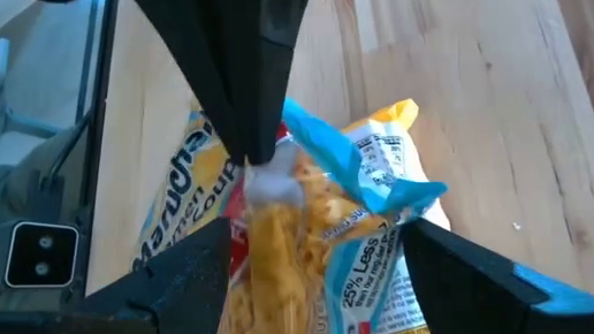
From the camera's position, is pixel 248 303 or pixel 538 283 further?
pixel 248 303

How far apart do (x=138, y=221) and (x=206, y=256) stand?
20.3 cm

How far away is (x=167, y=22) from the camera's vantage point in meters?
0.100

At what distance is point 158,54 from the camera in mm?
296

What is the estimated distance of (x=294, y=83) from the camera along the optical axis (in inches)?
8.74

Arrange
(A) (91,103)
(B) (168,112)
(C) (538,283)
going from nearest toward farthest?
(C) (538,283) < (B) (168,112) < (A) (91,103)

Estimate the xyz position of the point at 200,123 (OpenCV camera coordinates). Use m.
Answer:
(-0.039, -0.017, 0.150)

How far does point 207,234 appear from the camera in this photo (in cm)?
9.0

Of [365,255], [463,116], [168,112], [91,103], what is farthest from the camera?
[91,103]

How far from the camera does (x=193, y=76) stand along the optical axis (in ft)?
0.341

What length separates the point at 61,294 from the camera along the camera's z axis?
26.3 centimetres

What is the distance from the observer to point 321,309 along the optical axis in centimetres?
10.7

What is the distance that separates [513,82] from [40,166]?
0.315 metres

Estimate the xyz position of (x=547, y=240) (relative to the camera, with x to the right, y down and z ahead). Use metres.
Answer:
(0.095, 0.028, 0.145)

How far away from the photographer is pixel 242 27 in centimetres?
9.6

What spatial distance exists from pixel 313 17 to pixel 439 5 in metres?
0.072

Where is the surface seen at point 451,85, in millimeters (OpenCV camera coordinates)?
(72, -38, 177)

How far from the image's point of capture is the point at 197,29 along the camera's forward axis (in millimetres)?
98

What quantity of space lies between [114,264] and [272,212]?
8.21 inches

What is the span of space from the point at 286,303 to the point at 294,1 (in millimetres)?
88

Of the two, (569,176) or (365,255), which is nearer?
(365,255)

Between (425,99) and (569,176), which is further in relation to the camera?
(425,99)

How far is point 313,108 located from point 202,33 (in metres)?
0.118
